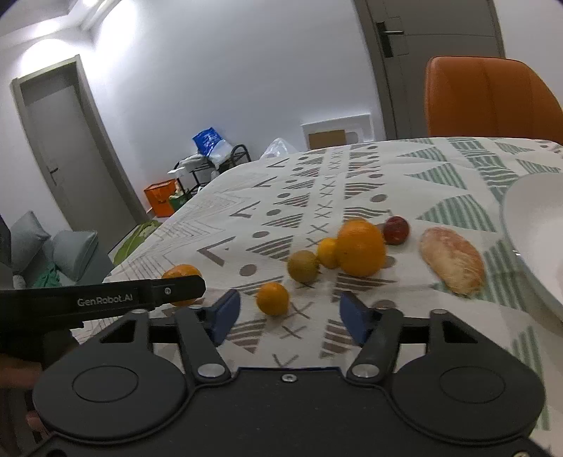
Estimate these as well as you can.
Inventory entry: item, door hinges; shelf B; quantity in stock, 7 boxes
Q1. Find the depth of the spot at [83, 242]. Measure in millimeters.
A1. Approx. 1186 millimeters.

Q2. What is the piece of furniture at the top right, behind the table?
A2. An orange-brown chair

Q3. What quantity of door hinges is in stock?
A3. 7 boxes

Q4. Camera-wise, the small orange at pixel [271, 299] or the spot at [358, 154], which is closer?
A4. The small orange at pixel [271, 299].

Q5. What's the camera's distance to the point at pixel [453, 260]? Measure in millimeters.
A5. Approx. 166 millimeters.

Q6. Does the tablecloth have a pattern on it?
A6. Yes, it does

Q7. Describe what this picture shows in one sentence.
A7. A black gripper reaches over a table with a patterned cloth, where several small fruit-like items are spread out in a room with grey doors.

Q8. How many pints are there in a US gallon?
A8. 8 pints

